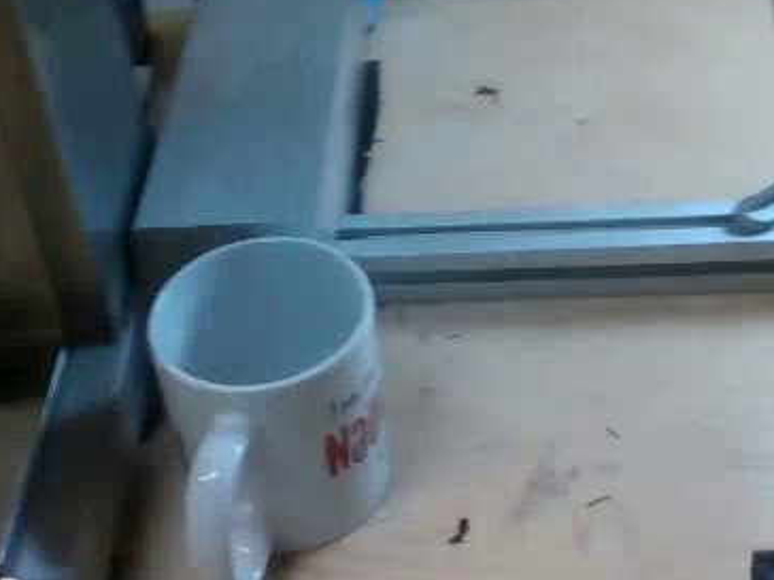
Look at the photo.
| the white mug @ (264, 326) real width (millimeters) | 74 |
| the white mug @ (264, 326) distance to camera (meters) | 0.51 |
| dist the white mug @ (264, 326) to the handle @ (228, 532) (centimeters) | 10 |
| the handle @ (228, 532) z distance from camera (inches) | 17 |
